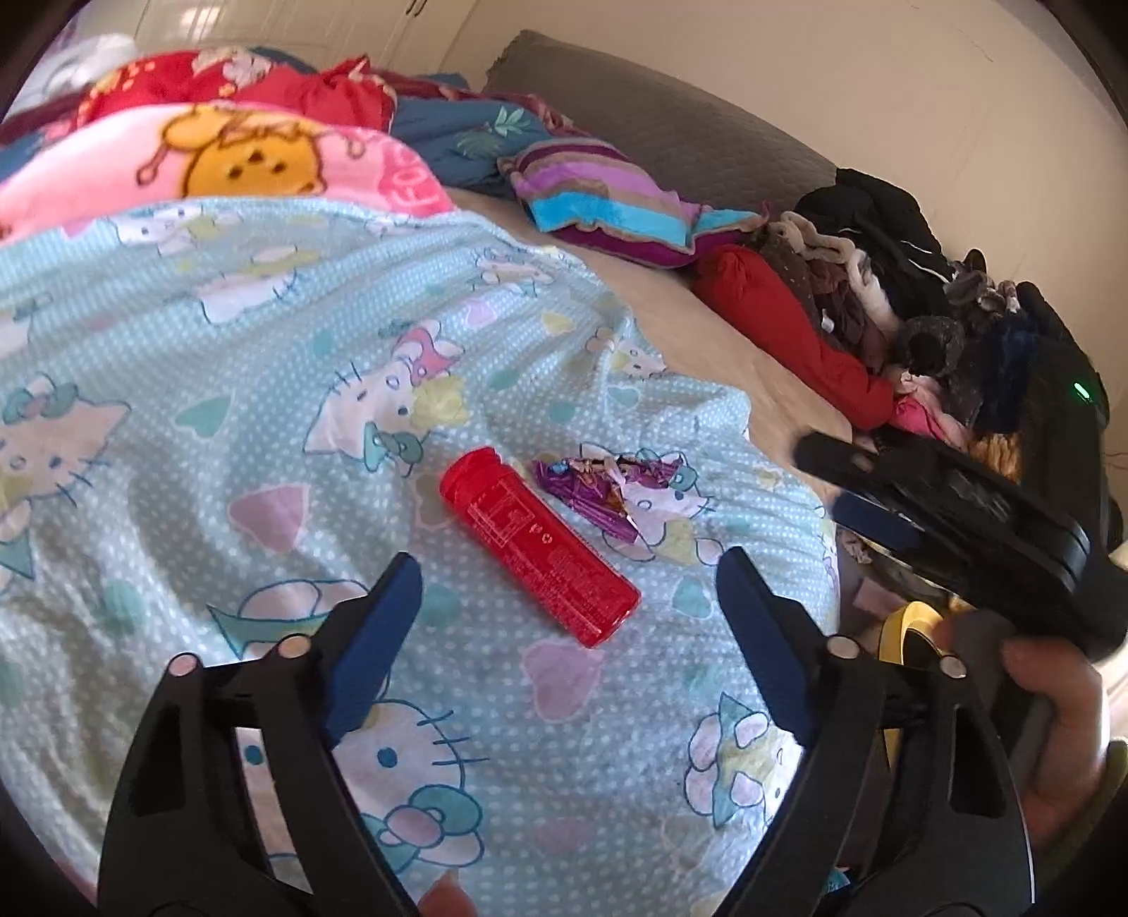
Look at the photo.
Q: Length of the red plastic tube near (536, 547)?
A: 94 mm.
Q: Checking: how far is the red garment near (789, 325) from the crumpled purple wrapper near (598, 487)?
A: 687 mm.
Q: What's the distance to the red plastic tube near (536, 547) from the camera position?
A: 164 mm.
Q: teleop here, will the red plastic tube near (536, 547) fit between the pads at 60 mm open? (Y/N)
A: Y.
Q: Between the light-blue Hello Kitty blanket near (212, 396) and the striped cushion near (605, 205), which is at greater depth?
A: The striped cushion.
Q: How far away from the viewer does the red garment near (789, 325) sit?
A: 717 mm.
